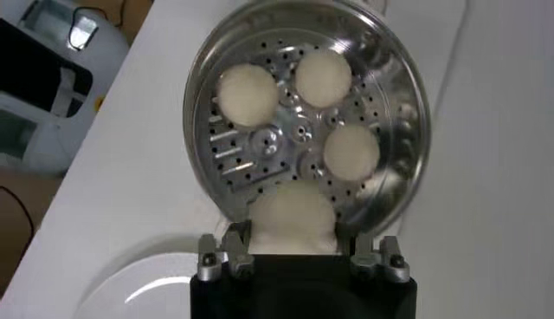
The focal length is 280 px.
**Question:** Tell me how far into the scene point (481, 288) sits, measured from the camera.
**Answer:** 55.5 cm.

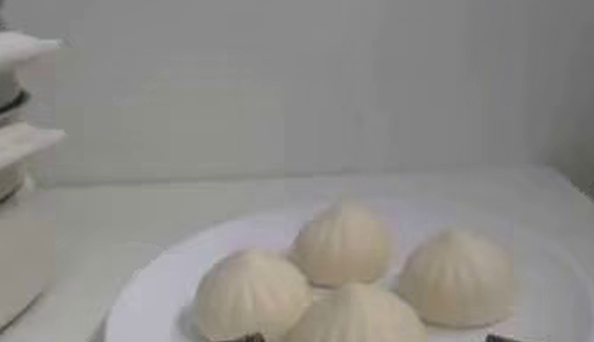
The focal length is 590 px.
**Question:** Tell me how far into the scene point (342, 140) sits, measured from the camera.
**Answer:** 70.2 cm.

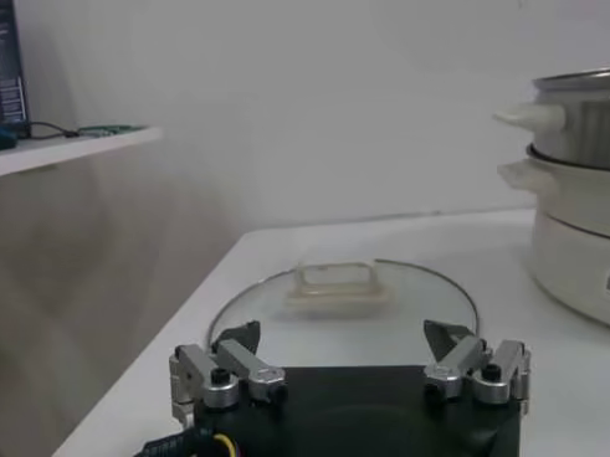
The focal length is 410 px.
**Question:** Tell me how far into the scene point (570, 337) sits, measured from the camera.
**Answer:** 35.5 cm.

